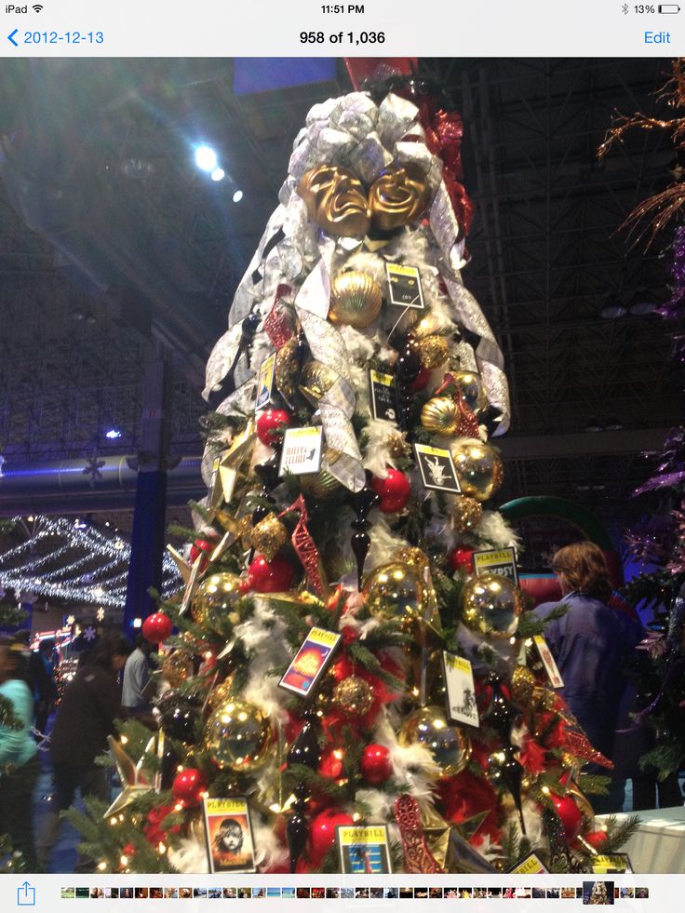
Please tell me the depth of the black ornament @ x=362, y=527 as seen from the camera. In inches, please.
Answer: 129.0 in
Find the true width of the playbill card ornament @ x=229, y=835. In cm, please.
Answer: 13.1 cm
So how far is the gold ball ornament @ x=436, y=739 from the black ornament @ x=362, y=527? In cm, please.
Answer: 69.0 cm
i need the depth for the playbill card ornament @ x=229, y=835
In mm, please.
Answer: 2932 mm
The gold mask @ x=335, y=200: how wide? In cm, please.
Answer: 21.7 cm
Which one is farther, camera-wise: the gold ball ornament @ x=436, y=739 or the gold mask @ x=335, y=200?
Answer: the gold mask
